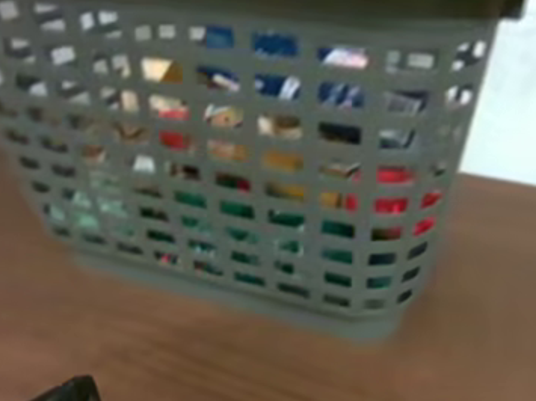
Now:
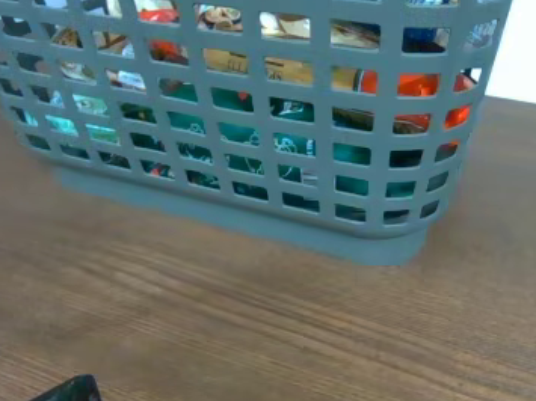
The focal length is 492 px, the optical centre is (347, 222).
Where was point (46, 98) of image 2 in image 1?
[70, 196]
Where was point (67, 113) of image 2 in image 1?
[90, 211]
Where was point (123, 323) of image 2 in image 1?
[135, 399]
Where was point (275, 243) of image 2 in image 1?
[270, 322]
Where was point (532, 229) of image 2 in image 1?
[497, 308]
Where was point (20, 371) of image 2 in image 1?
out of view
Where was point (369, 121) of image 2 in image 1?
[351, 228]
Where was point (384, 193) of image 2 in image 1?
[365, 286]
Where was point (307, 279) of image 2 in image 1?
[298, 357]
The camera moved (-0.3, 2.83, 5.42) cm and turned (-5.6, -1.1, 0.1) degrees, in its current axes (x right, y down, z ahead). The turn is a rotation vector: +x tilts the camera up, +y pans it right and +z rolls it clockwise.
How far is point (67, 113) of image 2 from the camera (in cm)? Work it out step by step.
In image 1: (90, 211)
Lens distortion: small
Corrected for the turn = (90, 211) rotated by (5.6, 1.1, -0.1) degrees = (100, 163)
Parallax in y = 163 - 113 = 50 px
Pixels from centre = 163 - 222 = -59 px
Depth = (focal length * move down - pixels from centre * move ahead) / parallax = (492 * 2.83 - (-59) * 5.42) / 50 = (1392.36 - (-319.78)) / 50 = 1712.14 / 50 = 34.2 cm
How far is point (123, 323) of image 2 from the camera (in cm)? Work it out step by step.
In image 1: (135, 399)
Lens distortion: small
Corrected for the turn = (135, 399) rotated by (5.6, 1.1, -0.1) degrees = (152, 346)
Parallax in x = 152 - 123 = 29 px
Pixels from centre = 152 - 347 = -195 px
Depth = (focal length * move right - pixels from centre * move ahead) / parallax = (492 * (-0.3) - (-195) * 5.42) / 29 = (-147.6 - (-1056.9)) / 29 = 909.3 / 29 = 31.4 cm
